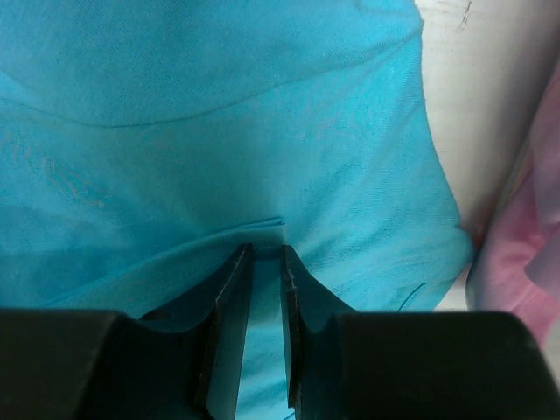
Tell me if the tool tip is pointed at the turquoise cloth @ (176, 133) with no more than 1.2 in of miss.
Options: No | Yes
No
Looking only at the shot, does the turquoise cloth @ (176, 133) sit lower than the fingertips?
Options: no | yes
no
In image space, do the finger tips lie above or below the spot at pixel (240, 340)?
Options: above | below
above
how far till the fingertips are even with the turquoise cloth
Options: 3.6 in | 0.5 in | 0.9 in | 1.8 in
0.5 in
